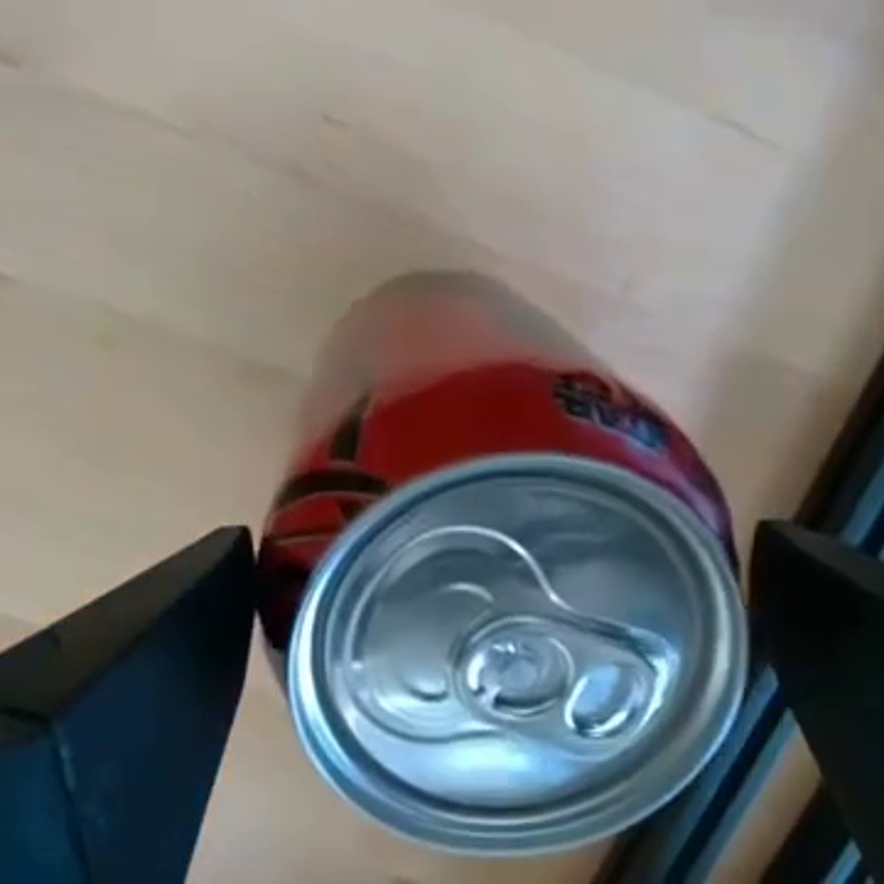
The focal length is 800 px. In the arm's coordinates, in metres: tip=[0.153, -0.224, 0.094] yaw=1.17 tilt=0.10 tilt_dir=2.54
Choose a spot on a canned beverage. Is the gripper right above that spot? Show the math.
Canned beverage: at (504, 622)
Spot straight below the gripper: (505, 577)
Gap right in the picture: about -0.003 m
Gap up in the picture: about 0.001 m
Picture right, in the arm's axes = (cos(yaw), sin(yaw)) = (cos(1.17), sin(1.17)) = (0.390, 0.921)
Picture up, in the arm's axes = (-sin(yaw), cos(yaw)) = (-0.921, 0.390)
Move = gap right * picture right + gap up * picture up = -0.003 * (0.390, 0.921) + 0.001 * (-0.921, 0.390) = (-0.002, -0.002) m
Target = tip + move = (0.153, -0.224) + (-0.002, -0.002) = (0.151, -0.226) m
Length of the move = sqrt((-0.002)^2 + (-0.002)^2) = 0.003 m
Lined up (within 0.02 m)? 0.003 < 0.02, so yes
